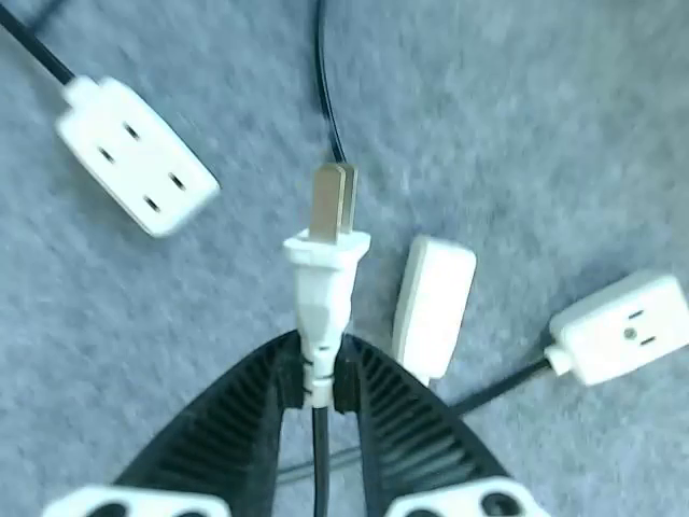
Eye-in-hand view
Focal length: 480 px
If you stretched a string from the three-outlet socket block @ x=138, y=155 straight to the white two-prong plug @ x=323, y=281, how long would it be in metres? 0.101 m
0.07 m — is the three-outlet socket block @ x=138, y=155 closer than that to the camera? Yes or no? No
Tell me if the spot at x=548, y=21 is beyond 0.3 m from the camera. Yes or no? No
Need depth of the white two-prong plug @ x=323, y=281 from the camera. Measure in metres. 0.111 m
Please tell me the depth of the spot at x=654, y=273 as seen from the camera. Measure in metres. 0.199 m
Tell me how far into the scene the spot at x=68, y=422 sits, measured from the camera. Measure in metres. 0.195 m
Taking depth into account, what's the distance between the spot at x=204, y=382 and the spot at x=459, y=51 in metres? 0.170 m
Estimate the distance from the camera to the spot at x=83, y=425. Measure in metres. 0.196 m
